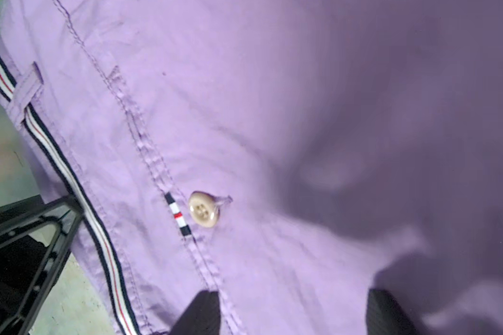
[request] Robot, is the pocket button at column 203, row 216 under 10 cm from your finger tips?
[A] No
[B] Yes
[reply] [B] Yes
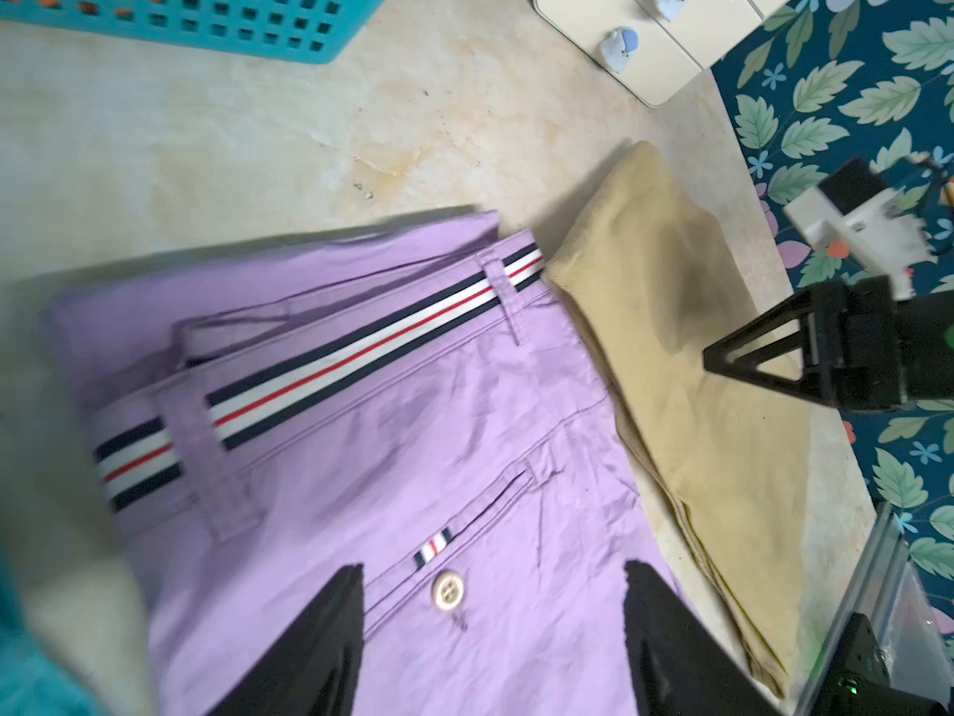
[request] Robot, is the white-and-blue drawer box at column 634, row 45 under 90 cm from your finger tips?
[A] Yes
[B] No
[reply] [A] Yes
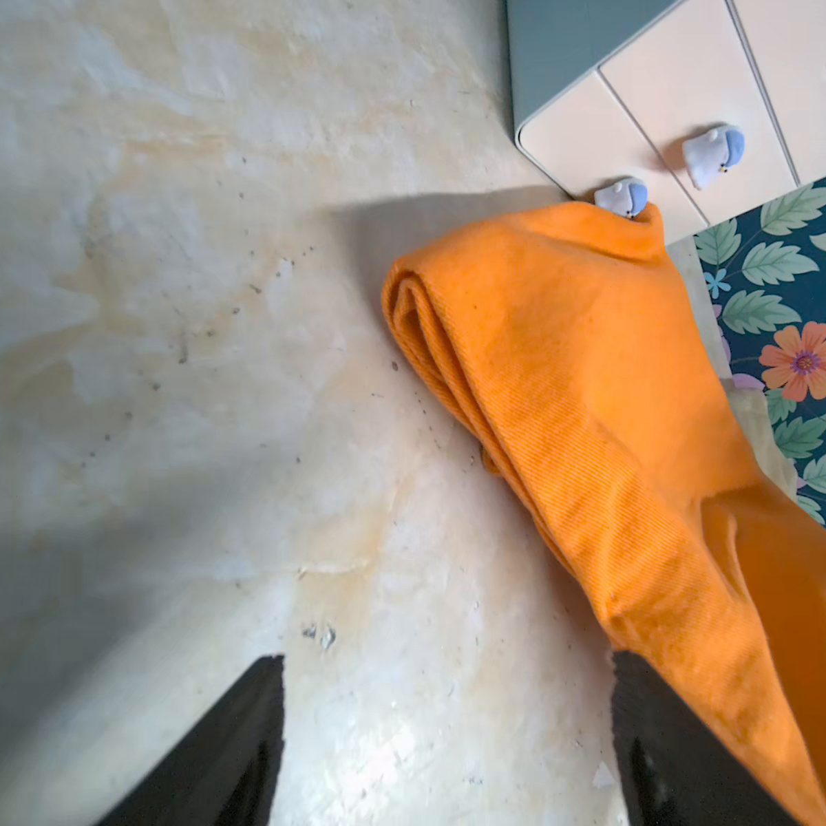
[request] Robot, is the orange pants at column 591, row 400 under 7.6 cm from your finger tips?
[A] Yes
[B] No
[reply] [B] No
